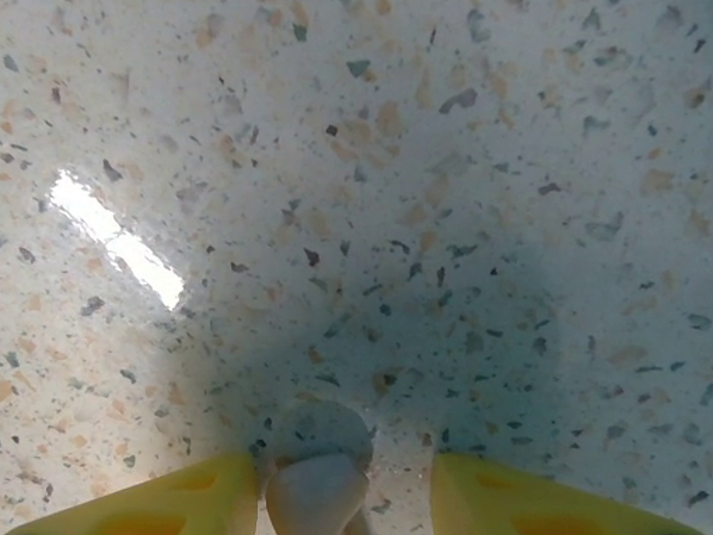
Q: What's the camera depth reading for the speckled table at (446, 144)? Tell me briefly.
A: 7.4 centimeters.
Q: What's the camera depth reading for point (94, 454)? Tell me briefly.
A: 9.2 centimeters.
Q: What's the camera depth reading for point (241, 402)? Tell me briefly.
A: 8.8 centimeters.
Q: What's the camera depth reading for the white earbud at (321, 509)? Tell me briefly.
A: 8.4 centimeters.
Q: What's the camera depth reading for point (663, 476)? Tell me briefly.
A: 9.1 centimeters.
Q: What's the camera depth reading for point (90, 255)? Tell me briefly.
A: 8.0 centimeters.
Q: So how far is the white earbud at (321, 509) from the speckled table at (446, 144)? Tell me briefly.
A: Roughly 5.8 centimeters in a straight line.
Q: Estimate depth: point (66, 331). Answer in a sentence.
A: The camera is 8.4 centimeters from point (66, 331).
